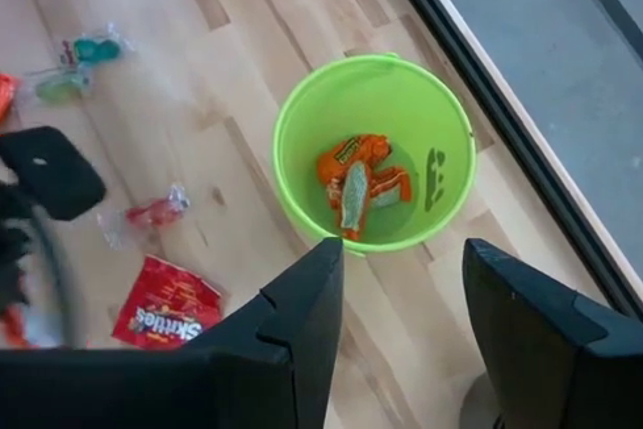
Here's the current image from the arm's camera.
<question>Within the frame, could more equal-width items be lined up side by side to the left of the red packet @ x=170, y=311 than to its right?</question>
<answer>no</answer>
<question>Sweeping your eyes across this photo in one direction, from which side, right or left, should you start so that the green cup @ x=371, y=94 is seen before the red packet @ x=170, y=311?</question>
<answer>right</answer>
